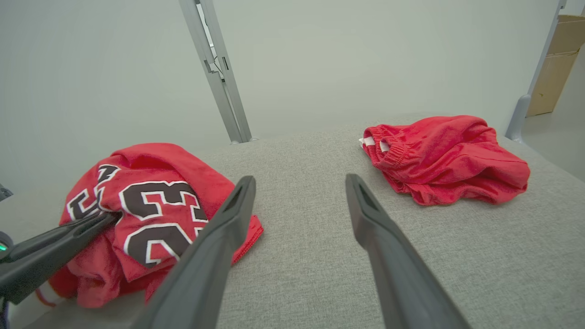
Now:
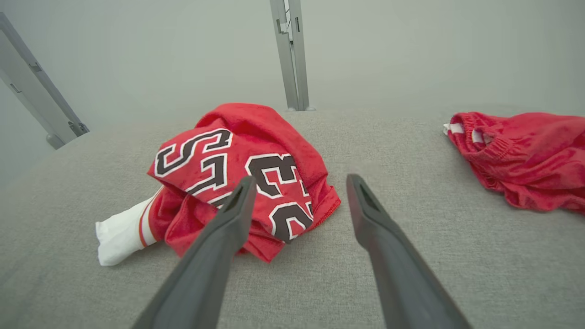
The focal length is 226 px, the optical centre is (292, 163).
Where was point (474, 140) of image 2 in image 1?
[382, 149]
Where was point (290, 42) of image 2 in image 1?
[222, 80]
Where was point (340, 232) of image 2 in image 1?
[265, 262]
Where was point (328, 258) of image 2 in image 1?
[252, 293]
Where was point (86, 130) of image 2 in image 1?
[9, 194]
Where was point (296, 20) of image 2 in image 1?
[223, 59]
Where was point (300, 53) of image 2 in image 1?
[233, 90]
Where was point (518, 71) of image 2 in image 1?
[426, 84]
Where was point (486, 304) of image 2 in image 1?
hidden
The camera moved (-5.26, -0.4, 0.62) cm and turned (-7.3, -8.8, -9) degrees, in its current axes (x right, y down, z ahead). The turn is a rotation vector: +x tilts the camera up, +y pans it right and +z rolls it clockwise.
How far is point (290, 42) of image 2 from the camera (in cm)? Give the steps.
Match in image 1: (222, 80)
Lens distortion: small
With the camera's turn undone = (222, 80) rotated by (7.3, 8.8, 9) degrees = (272, 41)
Shift in x = 272 - 290 = -18 px
Pixels from centre = 272 - 292 = -20 px
Depth = (focal length * move right - pixels from centre * move ahead) / shift = (226 * (-5.26) - (-20) * 0.62) / (-18) = (-1188.76 - (-12.4)) / (-18) = -1176.36 / (-18) = 65.4 cm
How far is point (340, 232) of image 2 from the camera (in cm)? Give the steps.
Match in image 1: (265, 262)
Lens distortion: small
With the camera's turn undone = (265, 262) rotated by (7.3, 8.8, 9) degrees = (288, 226)
Shift in x = 288 - 340 = -52 px
Pixels from centre = 288 - 292 = -4 px
Depth = (focal length * move right - pixels from centre * move ahead) / shift = (226 * (-5.26) - (-4) * 0.62) / (-52) = (-1188.76 - (-2.48)) / (-52) = -1186.28 / (-52) = 22.8 cm
